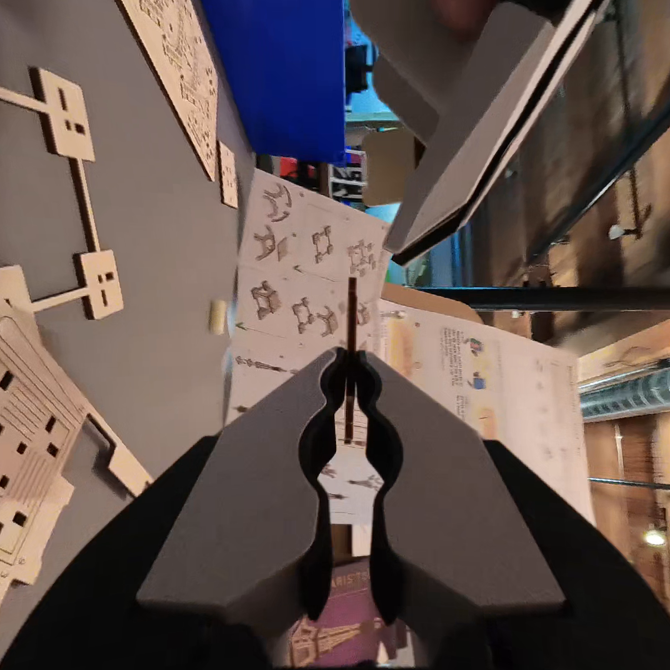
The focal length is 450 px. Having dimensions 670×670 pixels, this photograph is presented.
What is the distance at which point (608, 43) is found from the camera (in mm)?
4525

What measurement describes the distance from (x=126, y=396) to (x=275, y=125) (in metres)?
0.360

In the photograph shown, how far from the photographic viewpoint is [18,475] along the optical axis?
0.438ft

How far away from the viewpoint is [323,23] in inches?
14.19

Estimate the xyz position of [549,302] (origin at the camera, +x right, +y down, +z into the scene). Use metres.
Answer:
(0.439, -0.058, 0.913)

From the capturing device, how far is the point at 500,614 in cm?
5.7

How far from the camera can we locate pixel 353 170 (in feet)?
7.106

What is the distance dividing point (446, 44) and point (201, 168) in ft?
0.820

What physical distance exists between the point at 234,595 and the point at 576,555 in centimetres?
5.3

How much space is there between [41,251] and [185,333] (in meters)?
0.133

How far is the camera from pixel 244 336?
410mm

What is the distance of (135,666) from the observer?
0.171ft

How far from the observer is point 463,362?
569mm

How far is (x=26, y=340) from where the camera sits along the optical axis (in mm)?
142

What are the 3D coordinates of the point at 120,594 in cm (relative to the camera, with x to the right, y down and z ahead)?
(-3.1, 3.8, 6.1)

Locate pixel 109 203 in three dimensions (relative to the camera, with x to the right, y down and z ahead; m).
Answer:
(-0.097, -0.055, 0.208)
